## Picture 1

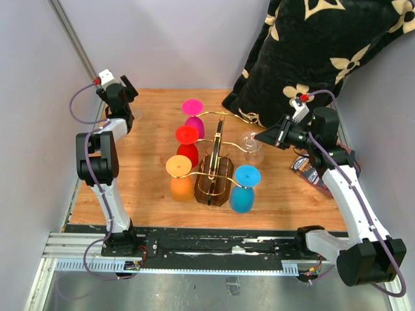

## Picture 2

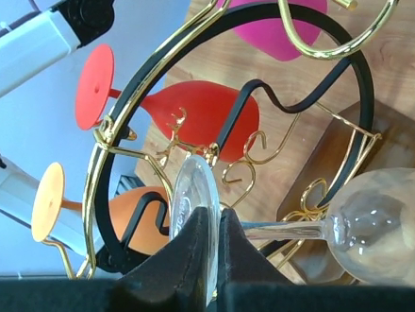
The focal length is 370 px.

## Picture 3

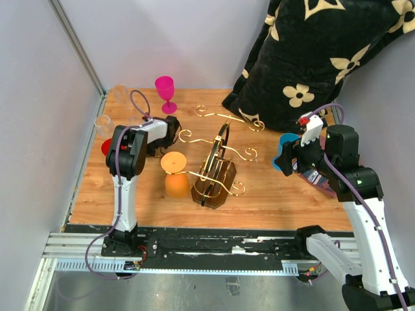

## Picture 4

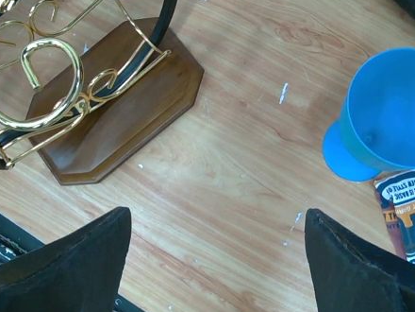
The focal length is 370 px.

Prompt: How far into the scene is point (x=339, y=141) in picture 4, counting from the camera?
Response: Its depth is about 0.402 meters.

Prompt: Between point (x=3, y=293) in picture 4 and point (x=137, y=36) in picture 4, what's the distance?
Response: It comes to 0.417 meters.

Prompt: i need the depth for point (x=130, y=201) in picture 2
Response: I'd say 0.384 meters.

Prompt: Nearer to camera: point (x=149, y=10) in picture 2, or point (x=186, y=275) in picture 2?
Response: It's point (x=186, y=275) in picture 2.

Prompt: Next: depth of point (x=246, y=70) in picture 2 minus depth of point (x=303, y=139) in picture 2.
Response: By about 0.125 meters.

